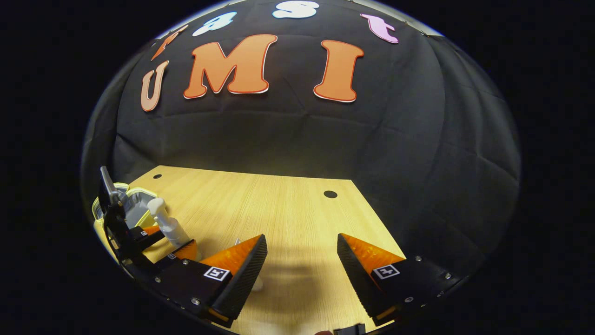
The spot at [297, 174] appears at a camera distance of 24.7 in.
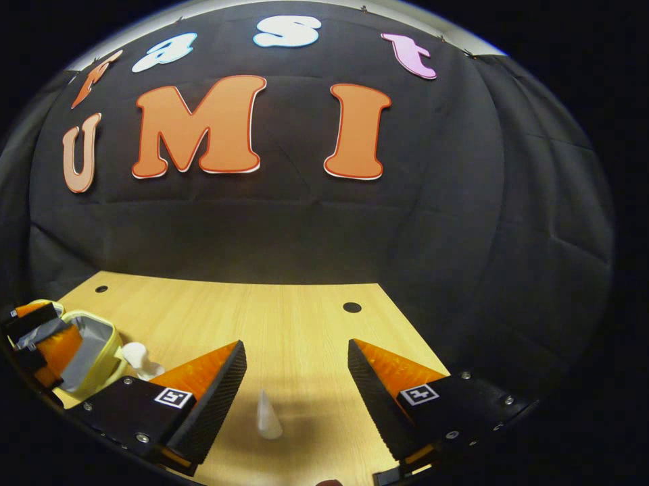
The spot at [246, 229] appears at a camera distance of 20.6 in.
